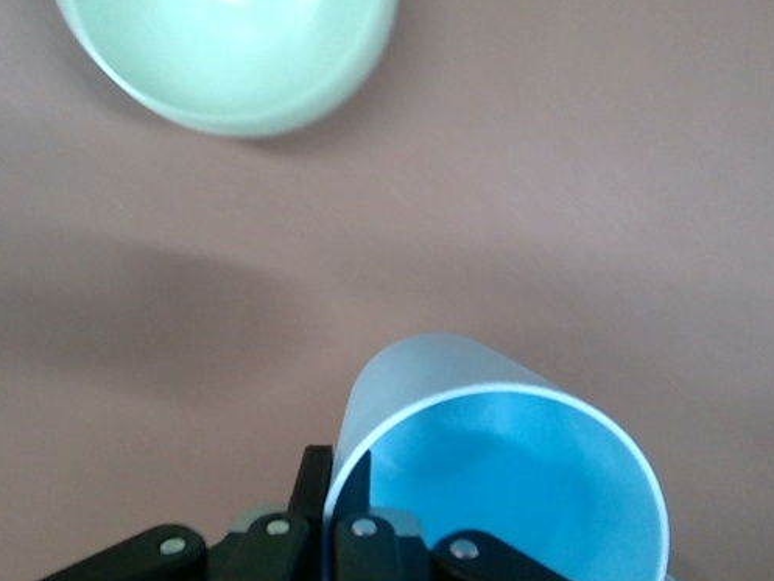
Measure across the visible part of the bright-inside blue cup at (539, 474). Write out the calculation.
Real size ≈ 8.0 cm
Edge pixels: (346, 413), (665, 515)
Apparent size = √((665 − 346)² + (515 − 413)²) = 335 px
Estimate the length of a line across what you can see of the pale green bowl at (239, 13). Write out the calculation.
Real size ≈ 13.5 cm
Edge pixels: (64, 16), (393, 16)
Apparent size = 393 − 64 = 329 px
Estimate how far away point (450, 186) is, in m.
0.329
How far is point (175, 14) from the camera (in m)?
0.282
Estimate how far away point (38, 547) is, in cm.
32.8
